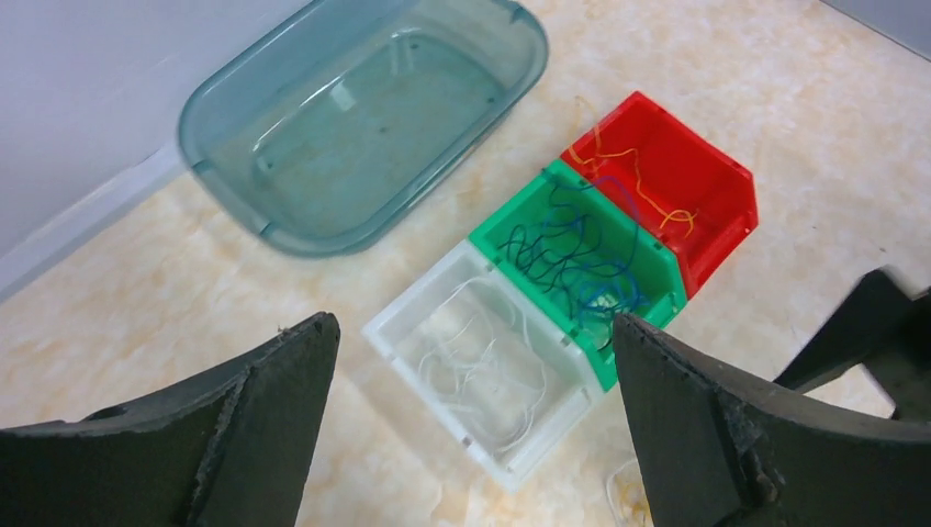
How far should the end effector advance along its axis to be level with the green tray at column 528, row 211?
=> Looks like 24.5cm.
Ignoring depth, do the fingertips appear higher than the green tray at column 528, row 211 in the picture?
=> No.
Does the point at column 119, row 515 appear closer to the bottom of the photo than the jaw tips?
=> Yes.
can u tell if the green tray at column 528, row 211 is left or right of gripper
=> The green tray at column 528, row 211? right.
